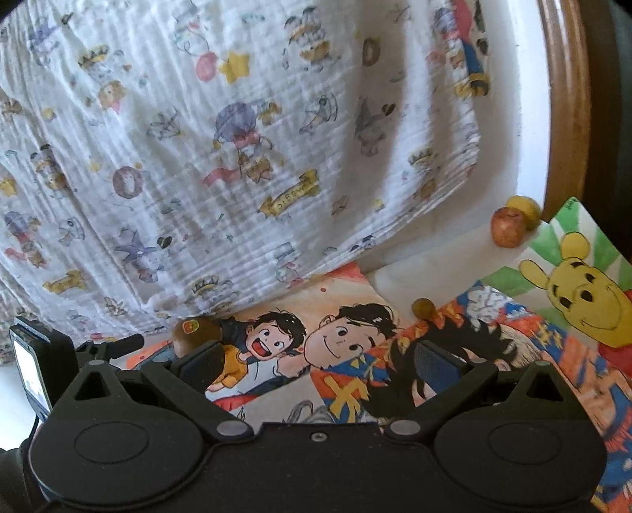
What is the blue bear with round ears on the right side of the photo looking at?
The bear with round ears is yellow, not blue.
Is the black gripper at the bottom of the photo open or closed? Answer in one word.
Open
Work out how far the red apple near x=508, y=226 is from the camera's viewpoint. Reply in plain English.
Around 15.3 inches.
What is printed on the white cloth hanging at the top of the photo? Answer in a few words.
Small cartoon characters and stars
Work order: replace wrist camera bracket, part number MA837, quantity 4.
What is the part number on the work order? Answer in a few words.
Part number MA837
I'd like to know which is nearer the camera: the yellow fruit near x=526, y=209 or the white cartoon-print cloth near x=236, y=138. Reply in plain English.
The closer one is the white cartoon-print cloth.
